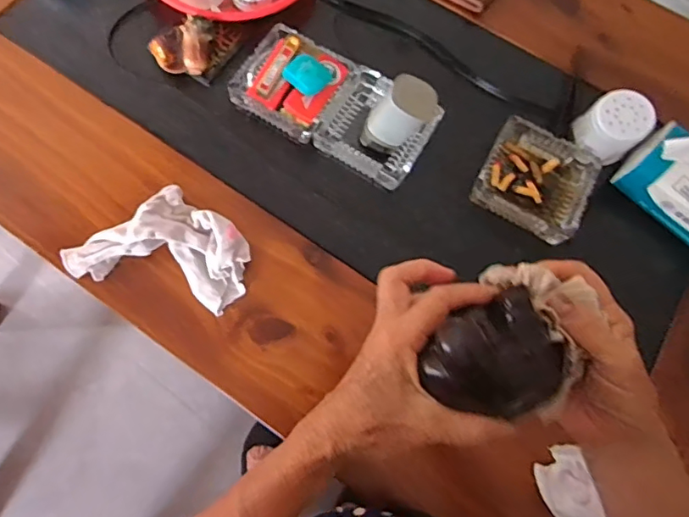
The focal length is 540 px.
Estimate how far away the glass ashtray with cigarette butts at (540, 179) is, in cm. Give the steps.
Endpoints: (487, 156), (587, 207)
True size ≈ 13.5 cm
Size in pixels = √((587 − 487)² + (207 − 156)²) = 112 px
Distance = focal length × true size ÷ size in pixels = 540 × 13.5 ÷ 112 = 65.1 cm
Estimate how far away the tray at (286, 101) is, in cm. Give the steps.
Endpoints: (247, 57), (328, 105)
True size ≈ 11.7 cm
Size in pixels = √((328 − 247)² + (105 − 57)²) = 94 px
Distance = focal length × true size ÷ size in pixels = 540 × 11.7 ÷ 94 = 67.2 cm
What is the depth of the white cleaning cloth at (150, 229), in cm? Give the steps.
Endpoints: (64, 249), (242, 296)
True size ≈ 20.2 cm
Size in pixels = √((242 − 64)² + (296 − 249)²) = 184 px
Distance = focal length × true size ÷ size in pixels = 540 × 20.2 ÷ 184 = 59.3 cm
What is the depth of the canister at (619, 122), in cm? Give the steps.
Endpoints: (586, 151), (646, 97)
True size ≈ 9.6 cm
Size in pixels = √((646 − 586)² + (151 − 97)²) = 81 px
Distance = focal length × true size ÷ size in pixels = 540 × 9.6 ÷ 81 = 64.0 cm
